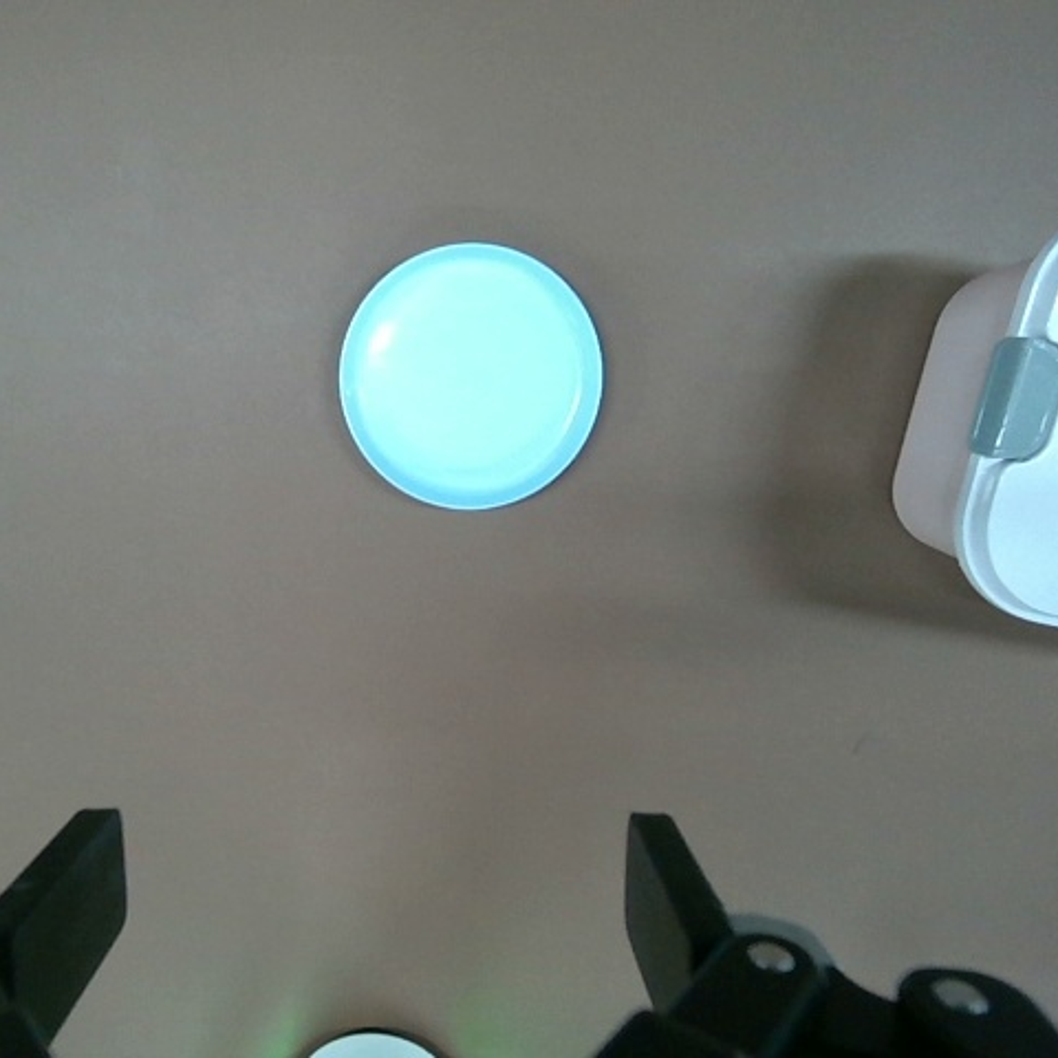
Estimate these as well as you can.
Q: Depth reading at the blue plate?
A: 61.5 cm
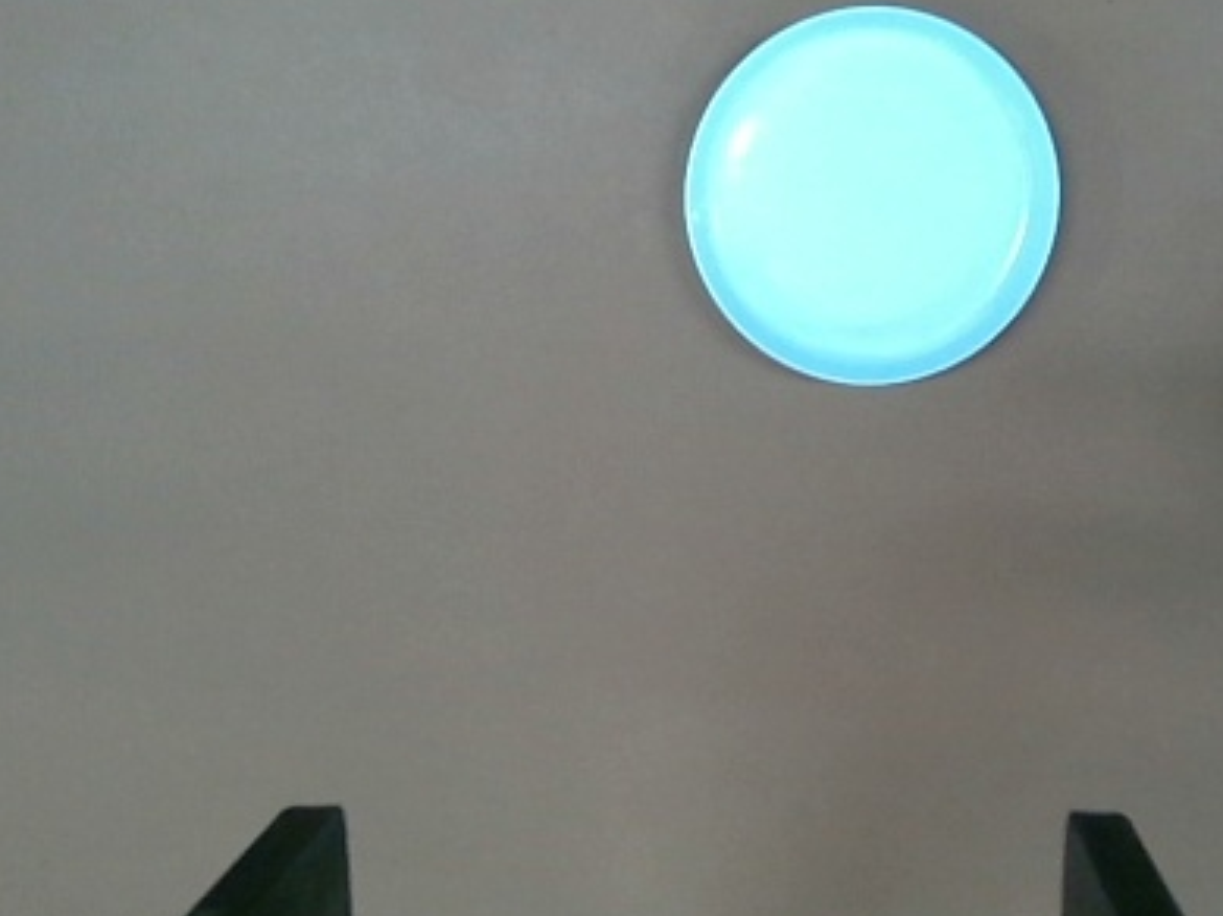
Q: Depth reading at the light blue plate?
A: 61.5 cm
